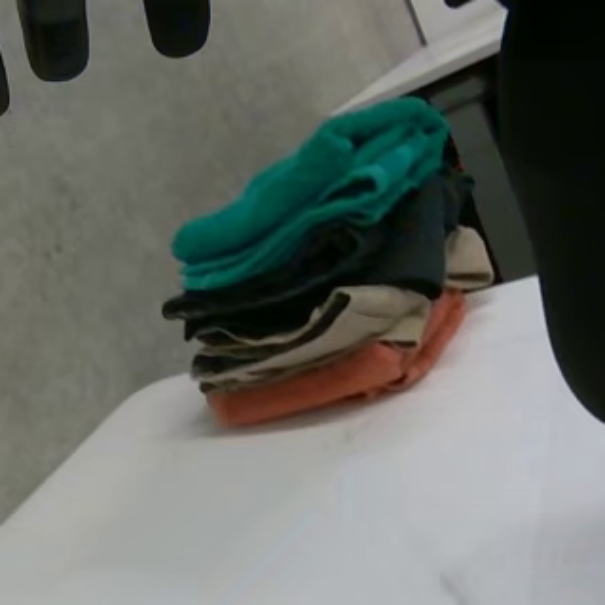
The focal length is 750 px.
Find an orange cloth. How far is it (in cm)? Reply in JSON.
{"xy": [380, 368], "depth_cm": 58.3}
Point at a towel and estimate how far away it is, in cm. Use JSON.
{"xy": [368, 156], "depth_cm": 56.8}
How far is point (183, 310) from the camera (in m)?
0.653
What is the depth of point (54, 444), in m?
0.859
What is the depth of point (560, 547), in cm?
37.7
